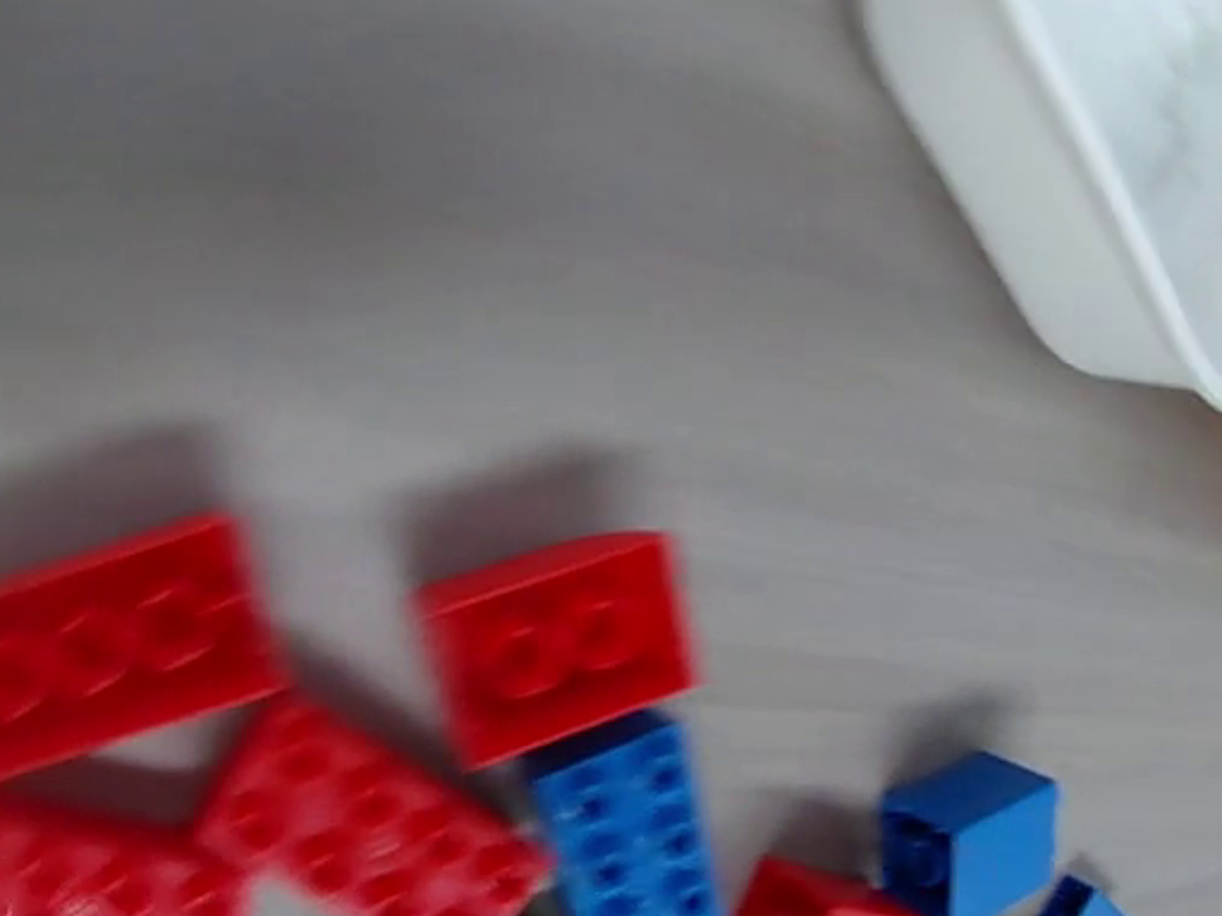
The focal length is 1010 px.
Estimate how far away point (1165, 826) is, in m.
0.299
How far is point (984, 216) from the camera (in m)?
0.214
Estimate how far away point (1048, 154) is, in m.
0.175
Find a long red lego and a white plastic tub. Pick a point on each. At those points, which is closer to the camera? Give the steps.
Long red lego: at (558, 642), depth ≈ 18.5 cm
White plastic tub: at (1129, 56), depth ≈ 24.4 cm
Depths: 18.5 < 24.4
Closer: long red lego
